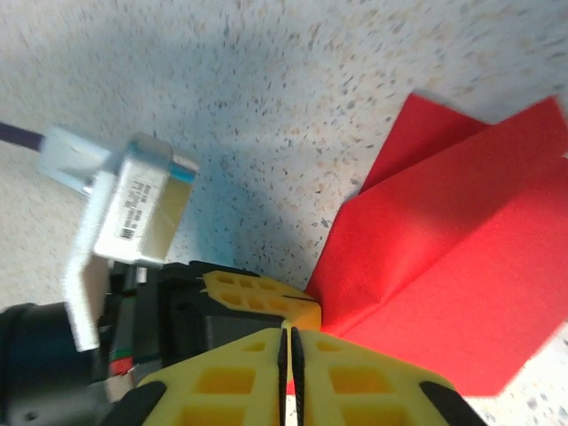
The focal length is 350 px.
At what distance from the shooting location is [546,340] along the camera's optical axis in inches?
5.28

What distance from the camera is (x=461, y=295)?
14.8 centimetres

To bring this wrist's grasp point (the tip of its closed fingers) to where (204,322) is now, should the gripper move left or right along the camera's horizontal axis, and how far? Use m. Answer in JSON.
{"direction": "left", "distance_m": 0.033}

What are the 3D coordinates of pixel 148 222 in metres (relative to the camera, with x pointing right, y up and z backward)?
(-0.047, -0.002, -0.118)

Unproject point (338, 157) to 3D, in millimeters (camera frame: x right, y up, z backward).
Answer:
(26, 28, -168)

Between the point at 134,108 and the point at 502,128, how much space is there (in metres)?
0.224

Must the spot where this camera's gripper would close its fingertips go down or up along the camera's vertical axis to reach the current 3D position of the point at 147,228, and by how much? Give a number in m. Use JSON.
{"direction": "up", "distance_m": 0.030}

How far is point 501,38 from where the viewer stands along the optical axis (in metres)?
0.126

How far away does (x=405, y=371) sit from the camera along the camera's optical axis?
6.6 centimetres

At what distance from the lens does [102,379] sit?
110 millimetres

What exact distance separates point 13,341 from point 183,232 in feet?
0.388

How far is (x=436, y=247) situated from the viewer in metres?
0.145

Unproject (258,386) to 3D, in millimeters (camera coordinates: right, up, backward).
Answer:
(-5, -30, -62)

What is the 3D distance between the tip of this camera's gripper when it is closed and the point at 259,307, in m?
0.069

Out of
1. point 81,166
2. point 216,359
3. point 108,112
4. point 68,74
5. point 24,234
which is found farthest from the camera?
point 24,234

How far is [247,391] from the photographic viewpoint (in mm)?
71

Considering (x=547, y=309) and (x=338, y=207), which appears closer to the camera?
(x=547, y=309)

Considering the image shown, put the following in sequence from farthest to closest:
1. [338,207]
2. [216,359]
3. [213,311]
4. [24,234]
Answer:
[24,234]
[338,207]
[213,311]
[216,359]

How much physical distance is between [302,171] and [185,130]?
88 mm

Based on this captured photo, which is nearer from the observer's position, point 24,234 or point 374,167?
point 374,167

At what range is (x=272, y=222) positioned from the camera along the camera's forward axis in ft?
0.639

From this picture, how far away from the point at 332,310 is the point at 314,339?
10.2cm

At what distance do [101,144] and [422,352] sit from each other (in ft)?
0.526

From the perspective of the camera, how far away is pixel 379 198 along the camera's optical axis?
156 mm

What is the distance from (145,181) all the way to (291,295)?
0.323ft

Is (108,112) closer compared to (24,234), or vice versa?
(108,112)

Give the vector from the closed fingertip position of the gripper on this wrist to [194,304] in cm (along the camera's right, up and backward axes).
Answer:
(-3.9, -0.2, -5.1)
